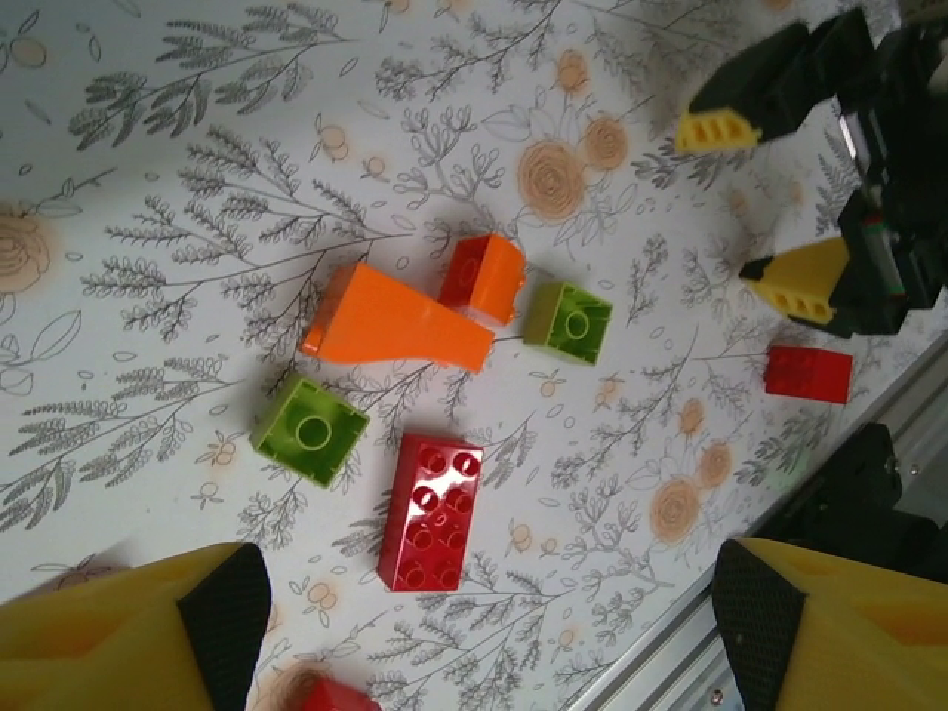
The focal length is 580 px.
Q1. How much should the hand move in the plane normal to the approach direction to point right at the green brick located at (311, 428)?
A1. 2.6 inches to the left, 1.9 inches down

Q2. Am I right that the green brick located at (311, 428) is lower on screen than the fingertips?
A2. no

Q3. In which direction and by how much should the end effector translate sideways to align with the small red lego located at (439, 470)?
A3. 0.7 inches to the left

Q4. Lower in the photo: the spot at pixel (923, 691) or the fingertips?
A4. the spot at pixel (923, 691)

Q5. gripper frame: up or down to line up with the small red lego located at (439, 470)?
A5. down

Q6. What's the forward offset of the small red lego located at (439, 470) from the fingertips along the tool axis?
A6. 5.0 inches

